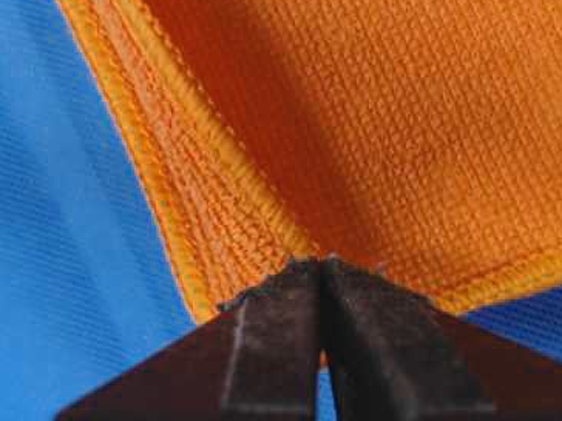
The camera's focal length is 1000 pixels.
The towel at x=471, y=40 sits 18.1 centimetres from the camera.
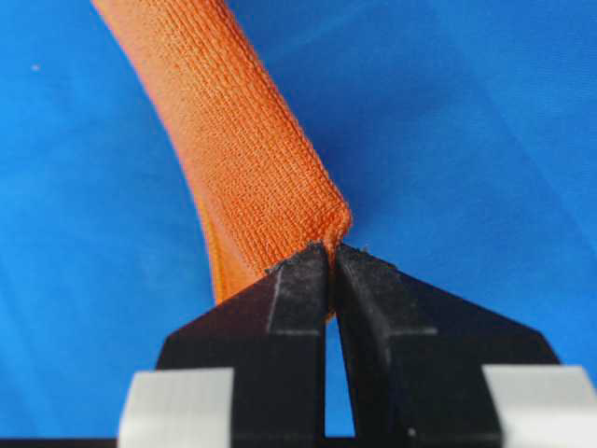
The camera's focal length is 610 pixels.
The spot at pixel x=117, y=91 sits 29.4 centimetres from the camera.
